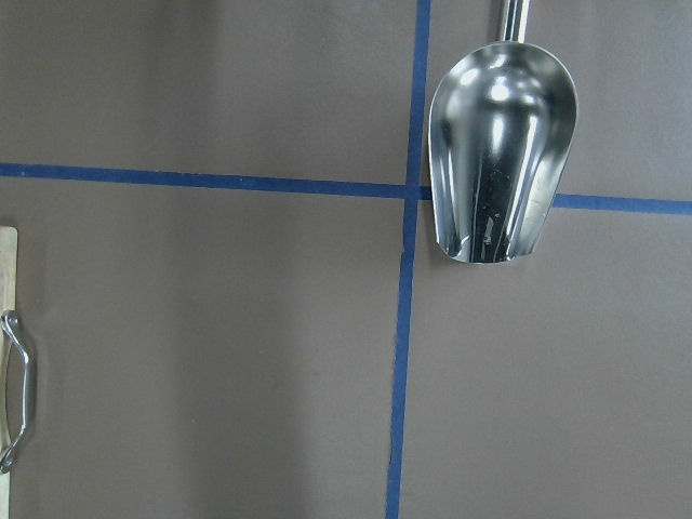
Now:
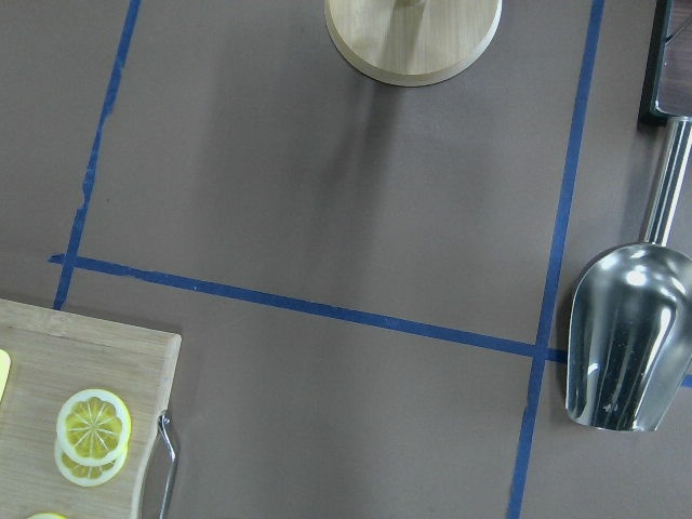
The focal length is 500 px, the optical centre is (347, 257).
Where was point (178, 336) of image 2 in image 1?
[12, 229]
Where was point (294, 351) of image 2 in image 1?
[145, 229]
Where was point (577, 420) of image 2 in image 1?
[456, 257]
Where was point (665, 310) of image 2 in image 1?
[530, 119]
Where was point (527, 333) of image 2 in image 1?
[395, 173]
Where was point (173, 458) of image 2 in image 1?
[27, 362]
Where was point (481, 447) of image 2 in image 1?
[360, 300]
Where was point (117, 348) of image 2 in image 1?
out of view
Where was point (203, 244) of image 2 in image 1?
[23, 123]
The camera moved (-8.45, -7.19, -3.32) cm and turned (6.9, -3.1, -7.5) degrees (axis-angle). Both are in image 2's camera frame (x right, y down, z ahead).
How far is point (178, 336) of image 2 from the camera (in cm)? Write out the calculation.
Same point in image 1: (12, 229)
Lens distortion: small
Without the rotation = (12, 229) rotated by (-6.9, 3.1, 7.5) degrees = (54, 249)
Parallax in x = 54 - 178 = -124 px
Pixels from centre = 54 - 347 = -293 px
Depth = (focal length * move right - pixels from centre * move ahead) / parallax = (500 * (-8.45) - (-293) * (-3.32)) / (-124) = (-4225 - 972.76) / (-124) = -5197.76 / (-124) = 41.9 cm
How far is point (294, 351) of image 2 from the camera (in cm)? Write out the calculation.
Same point in image 1: (145, 229)
Lens distortion: small
Without the rotation = (145, 229) rotated by (-6.9, 3.1, 7.5) degrees = (178, 265)
Parallax in x = 178 - 294 = -116 px
Pixels from centre = 178 - 347 = -169 px
Depth = (focal length * move right - pixels from centre * move ahead) / parallax = (500 * (-8.45) - (-169) * (-3.32)) / (-116) = (-4225 - 561.08) / (-116) = -4786.08 / (-116) = 41.3 cm
